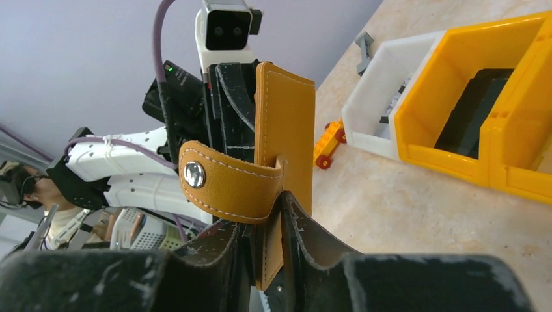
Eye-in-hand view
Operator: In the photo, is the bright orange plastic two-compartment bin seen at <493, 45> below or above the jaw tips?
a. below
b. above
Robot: b.
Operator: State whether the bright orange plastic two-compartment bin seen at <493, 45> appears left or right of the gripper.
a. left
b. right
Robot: b.
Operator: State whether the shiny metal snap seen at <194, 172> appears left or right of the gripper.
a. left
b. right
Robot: a.
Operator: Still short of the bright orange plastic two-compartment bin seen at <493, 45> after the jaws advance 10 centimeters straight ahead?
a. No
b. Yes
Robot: b.
